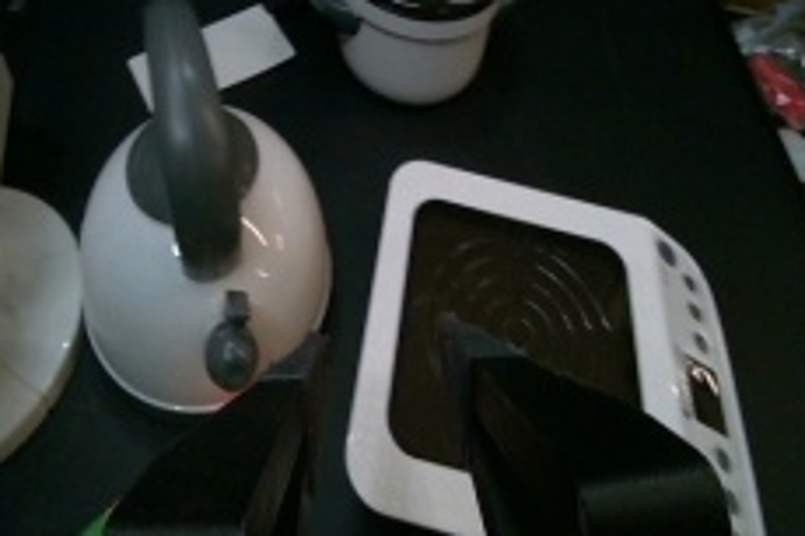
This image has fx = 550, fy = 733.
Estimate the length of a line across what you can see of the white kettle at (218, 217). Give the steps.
True span: about 10.6 cm
Opposite edges: (100, 182), (322, 248)
Span in the image = sqrt((322 - 100)^2 + (248 - 182)^2) = 232 px
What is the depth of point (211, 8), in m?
0.436
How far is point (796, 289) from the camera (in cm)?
33.7
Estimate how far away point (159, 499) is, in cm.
7.7
